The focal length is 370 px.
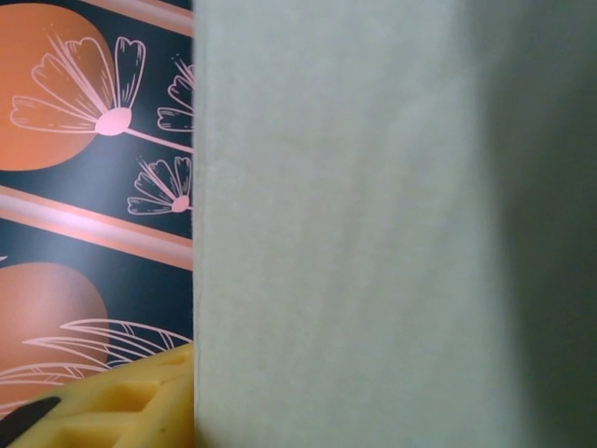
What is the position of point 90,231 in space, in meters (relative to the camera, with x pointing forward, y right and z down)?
(0.532, -0.300, 0.008)

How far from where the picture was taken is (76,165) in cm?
54.2

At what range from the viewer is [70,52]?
563mm

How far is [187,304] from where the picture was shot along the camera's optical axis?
20.98 inches

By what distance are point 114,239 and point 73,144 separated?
157mm

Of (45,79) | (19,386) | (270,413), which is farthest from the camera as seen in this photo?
(45,79)

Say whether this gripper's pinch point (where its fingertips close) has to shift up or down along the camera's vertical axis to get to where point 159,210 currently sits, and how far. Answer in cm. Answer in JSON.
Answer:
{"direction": "up", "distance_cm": 5.7}

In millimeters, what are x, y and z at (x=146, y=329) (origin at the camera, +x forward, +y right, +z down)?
(522, -213, 148)

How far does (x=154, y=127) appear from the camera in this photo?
1.847ft

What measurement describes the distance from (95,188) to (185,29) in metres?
0.280

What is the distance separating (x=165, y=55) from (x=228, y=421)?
24.94 inches

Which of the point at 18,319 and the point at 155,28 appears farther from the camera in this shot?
the point at 155,28

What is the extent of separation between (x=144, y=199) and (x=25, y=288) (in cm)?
20.2

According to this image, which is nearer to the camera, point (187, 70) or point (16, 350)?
point (16, 350)

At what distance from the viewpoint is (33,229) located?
522 millimetres

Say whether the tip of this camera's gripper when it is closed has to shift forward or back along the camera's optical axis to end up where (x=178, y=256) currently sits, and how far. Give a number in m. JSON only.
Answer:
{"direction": "forward", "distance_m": 0.447}

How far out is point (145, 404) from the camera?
0.073m

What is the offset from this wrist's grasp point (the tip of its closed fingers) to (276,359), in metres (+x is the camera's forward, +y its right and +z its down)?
(-0.036, -0.005, -0.013)

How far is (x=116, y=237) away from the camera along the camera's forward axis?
53.5cm

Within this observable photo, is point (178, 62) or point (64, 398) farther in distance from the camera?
point (178, 62)

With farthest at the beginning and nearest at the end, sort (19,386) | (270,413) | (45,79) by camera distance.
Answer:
(45,79) > (19,386) > (270,413)

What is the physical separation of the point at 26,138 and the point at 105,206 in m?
0.155

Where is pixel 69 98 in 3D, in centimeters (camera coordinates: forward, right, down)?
(55.4, -34.4, -19.3)

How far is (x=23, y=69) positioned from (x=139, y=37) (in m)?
0.176

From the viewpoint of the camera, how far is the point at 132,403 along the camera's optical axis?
0.241 feet

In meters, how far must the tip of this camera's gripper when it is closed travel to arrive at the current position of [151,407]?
0.041

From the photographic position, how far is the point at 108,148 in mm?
551
